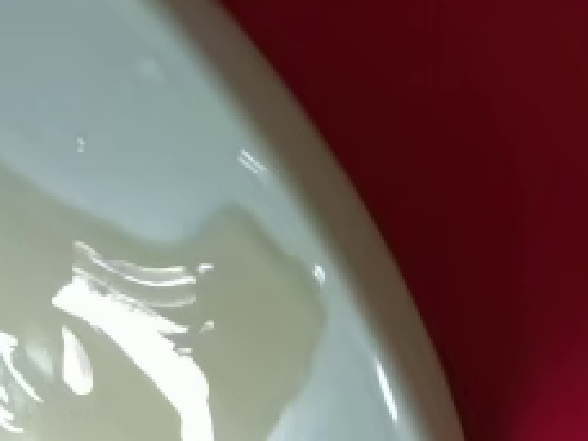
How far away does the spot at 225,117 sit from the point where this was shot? Around 8.7 cm.
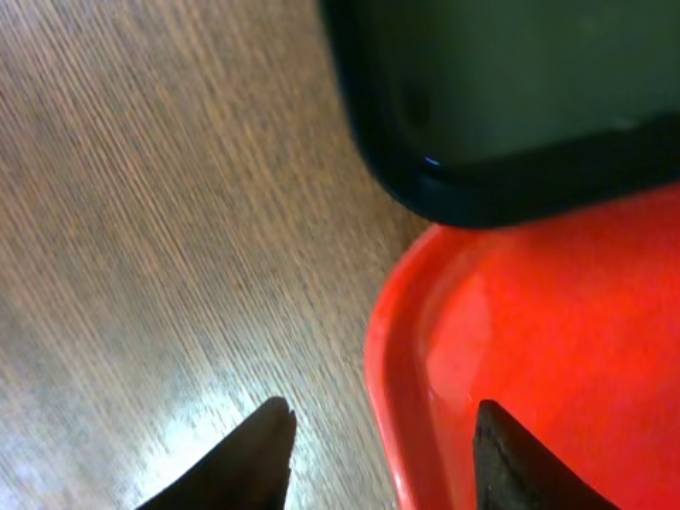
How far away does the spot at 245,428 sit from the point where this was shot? Around 7.9 cm.
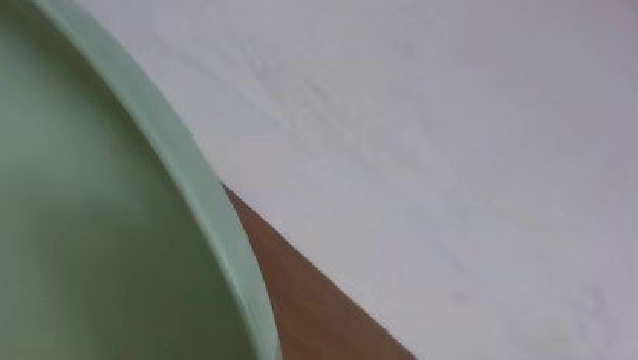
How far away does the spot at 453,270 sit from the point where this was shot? Around 51.9 cm.
